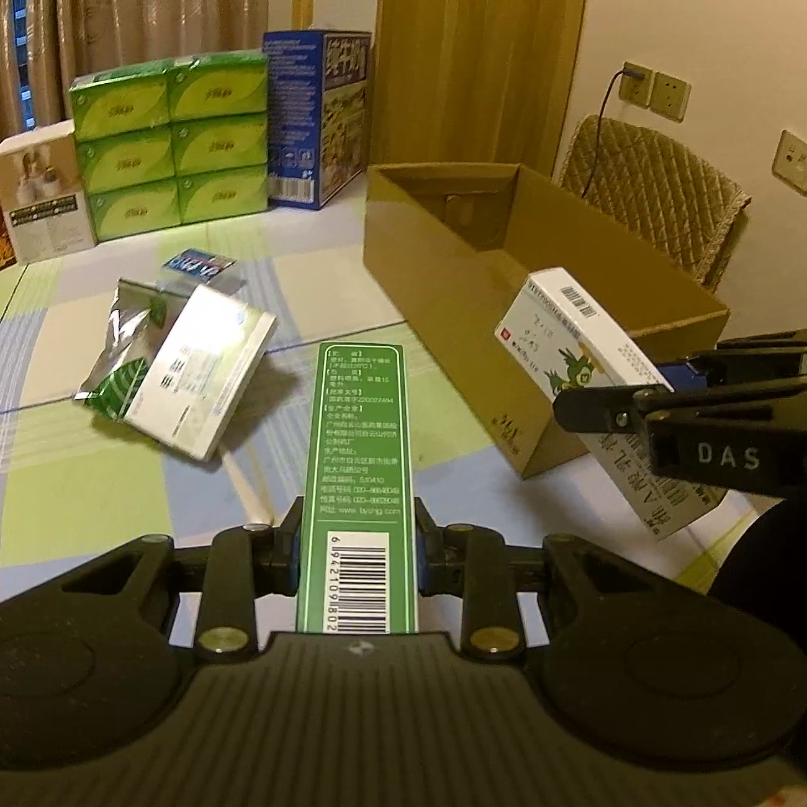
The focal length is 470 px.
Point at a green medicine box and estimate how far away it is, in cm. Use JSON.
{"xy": [360, 459], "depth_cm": 12.3}
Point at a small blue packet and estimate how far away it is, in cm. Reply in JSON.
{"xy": [199, 264], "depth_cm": 46.9}
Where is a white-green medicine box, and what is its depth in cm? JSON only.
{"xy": [208, 378], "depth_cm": 32.0}
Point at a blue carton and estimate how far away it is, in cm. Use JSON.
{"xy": [317, 112], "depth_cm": 53.9}
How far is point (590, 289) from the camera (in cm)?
46.4
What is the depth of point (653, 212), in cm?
69.2
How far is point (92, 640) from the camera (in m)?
0.053
